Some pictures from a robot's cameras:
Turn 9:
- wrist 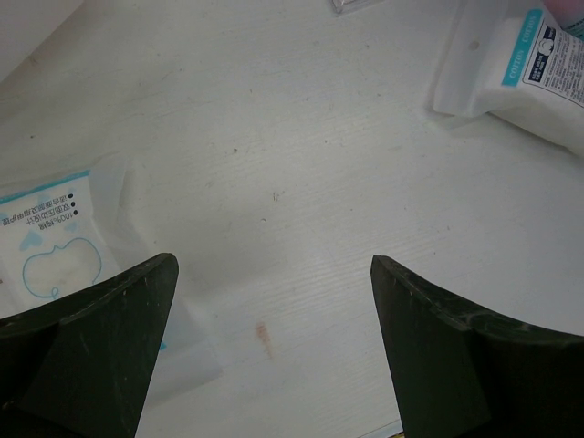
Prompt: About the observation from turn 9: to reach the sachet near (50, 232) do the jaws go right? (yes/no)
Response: No

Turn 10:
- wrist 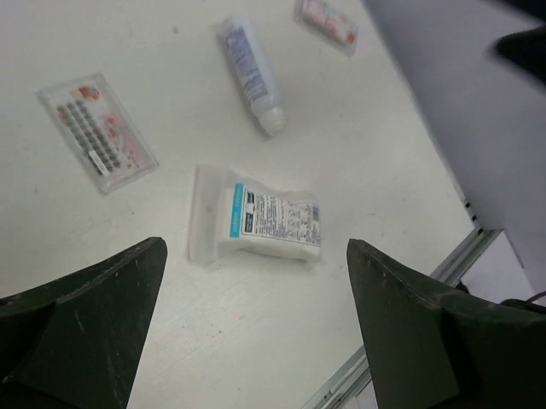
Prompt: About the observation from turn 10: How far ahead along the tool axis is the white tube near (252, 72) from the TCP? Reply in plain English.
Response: 12.2 inches ahead.

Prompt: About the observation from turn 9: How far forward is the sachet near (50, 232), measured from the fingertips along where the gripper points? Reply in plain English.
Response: 1.7 inches from the fingertips.

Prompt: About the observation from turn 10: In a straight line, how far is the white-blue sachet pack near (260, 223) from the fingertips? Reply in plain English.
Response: 8.7 inches, roughly.

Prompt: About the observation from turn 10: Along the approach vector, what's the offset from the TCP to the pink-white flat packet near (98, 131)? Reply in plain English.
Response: About 7.9 inches.

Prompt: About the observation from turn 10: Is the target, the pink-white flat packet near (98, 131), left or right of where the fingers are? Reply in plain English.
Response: Left.

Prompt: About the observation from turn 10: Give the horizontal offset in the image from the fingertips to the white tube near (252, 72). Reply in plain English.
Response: Close to 0.6 inches to the left.

